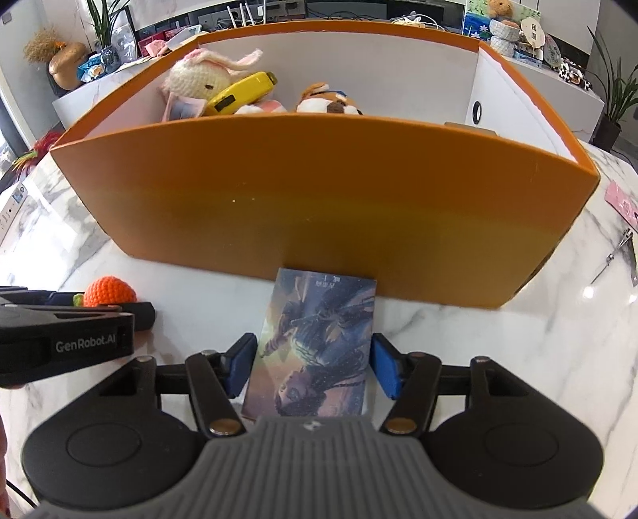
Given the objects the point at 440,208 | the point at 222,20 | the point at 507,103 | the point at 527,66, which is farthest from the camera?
the point at 222,20

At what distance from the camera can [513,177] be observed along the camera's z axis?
0.091 m

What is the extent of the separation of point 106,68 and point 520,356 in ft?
7.098

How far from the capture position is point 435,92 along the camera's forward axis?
0.249 m

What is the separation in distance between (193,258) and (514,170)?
0.189 m

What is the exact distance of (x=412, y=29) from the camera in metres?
0.198

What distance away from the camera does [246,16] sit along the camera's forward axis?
3.481 ft

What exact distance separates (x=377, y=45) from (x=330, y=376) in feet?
0.926

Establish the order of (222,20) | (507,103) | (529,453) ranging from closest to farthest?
1. (529,453)
2. (507,103)
3. (222,20)

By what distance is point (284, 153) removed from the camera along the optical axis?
10.8 centimetres

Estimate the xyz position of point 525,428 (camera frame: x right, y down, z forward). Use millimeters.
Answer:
(47, 36, 47)

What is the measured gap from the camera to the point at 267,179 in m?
0.121

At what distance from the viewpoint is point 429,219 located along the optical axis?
0.396ft

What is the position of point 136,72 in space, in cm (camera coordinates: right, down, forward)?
(-99.6, -109.8, 117.9)

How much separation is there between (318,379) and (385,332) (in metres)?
0.056

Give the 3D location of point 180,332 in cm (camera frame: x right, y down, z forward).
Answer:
(-8.8, 4.2, 18.0)

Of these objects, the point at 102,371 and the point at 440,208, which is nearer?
the point at 440,208

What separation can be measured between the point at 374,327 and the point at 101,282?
17.9cm

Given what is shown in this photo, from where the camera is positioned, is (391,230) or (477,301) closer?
(391,230)

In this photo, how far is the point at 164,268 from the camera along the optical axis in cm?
20.9

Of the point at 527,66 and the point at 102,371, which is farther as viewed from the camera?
the point at 527,66

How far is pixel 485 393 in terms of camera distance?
0.066 m

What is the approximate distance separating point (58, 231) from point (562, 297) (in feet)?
1.655
